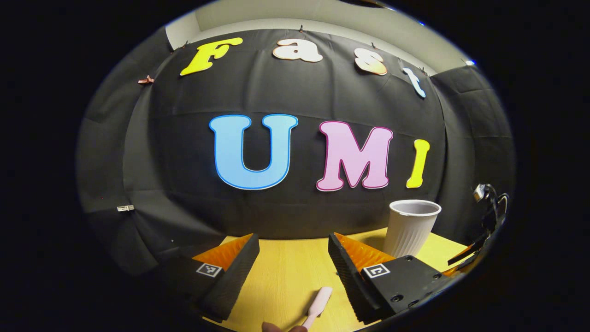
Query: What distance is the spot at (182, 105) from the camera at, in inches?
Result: 17.5 in
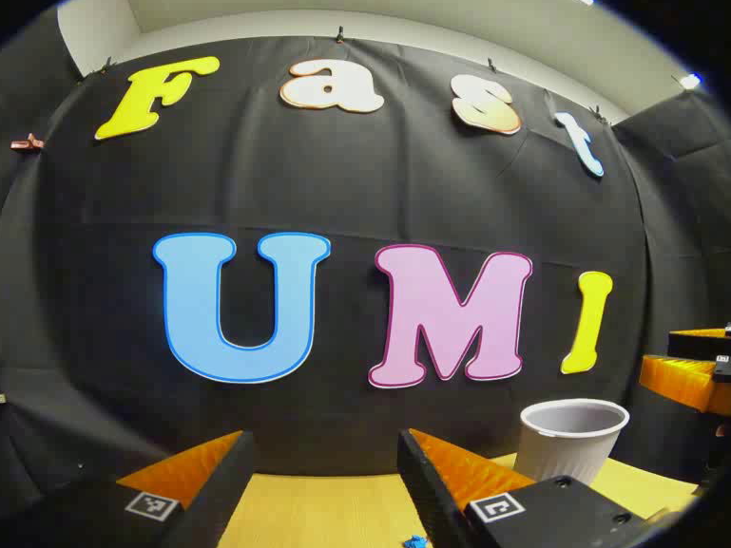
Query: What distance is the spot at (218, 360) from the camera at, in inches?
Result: 18.6 in
